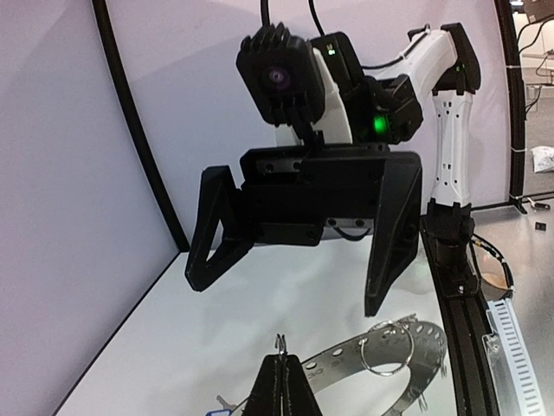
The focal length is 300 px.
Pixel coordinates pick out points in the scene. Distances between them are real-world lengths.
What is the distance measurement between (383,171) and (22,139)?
2.233ft

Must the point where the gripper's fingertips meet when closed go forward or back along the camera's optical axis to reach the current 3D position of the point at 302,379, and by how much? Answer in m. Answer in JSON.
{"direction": "back", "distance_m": 0.019}

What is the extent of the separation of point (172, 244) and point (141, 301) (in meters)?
0.25

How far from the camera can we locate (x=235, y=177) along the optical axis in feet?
2.67

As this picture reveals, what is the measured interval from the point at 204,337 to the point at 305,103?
533 millimetres

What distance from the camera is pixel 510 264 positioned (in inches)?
17.75

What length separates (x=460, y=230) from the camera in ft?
1.43

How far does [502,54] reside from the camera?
471 millimetres

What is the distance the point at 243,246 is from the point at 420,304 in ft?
1.35

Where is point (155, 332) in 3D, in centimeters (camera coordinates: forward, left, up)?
(59.6, 25.9, -27.7)

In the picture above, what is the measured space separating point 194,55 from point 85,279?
2.018ft

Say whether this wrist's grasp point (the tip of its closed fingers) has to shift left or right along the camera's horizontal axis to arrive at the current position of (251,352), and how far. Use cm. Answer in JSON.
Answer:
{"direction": "left", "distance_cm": 3.7}

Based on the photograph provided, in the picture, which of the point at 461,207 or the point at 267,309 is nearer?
the point at 461,207

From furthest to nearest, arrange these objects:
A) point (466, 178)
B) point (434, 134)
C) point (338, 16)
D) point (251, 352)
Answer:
point (434, 134)
point (338, 16)
point (251, 352)
point (466, 178)

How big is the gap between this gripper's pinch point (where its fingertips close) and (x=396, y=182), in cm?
10.2

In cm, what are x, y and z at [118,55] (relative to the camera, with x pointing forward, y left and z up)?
(70.9, 44.6, 45.0)

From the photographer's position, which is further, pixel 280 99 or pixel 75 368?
pixel 75 368

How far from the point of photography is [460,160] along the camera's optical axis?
0.41 metres

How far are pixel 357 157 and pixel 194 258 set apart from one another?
0.350 ft

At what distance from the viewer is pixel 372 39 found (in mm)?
552

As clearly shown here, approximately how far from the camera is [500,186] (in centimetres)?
61.4

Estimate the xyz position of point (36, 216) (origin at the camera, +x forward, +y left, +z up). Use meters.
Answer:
(0.498, 0.499, -0.015)

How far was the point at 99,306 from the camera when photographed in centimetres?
62.3

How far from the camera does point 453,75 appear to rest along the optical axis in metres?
0.37

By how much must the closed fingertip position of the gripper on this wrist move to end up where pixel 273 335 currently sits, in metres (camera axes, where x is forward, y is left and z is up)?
(0.419, -0.002, -0.178)

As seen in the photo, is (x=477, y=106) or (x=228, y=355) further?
(x=477, y=106)

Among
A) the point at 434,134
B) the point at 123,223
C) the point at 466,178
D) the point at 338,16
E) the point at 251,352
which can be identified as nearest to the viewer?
the point at 466,178
